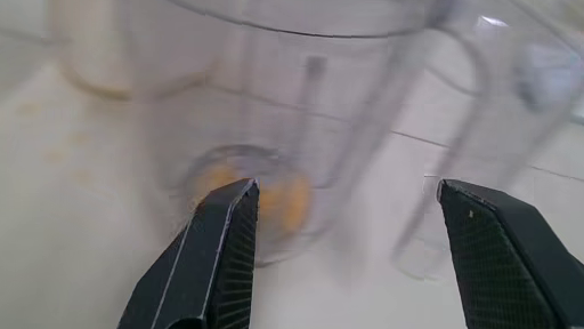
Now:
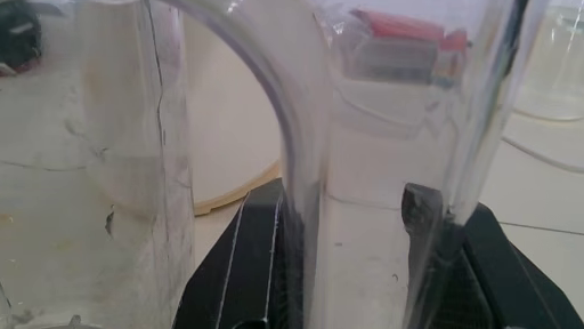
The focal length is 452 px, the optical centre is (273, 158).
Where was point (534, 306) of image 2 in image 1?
on the gripper
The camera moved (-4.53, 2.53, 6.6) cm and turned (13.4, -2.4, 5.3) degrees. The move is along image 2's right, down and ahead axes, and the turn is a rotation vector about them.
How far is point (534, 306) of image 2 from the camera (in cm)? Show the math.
Match in image 1: it moves with the camera, so can't triangulate
Depth ≈ 6.0 cm
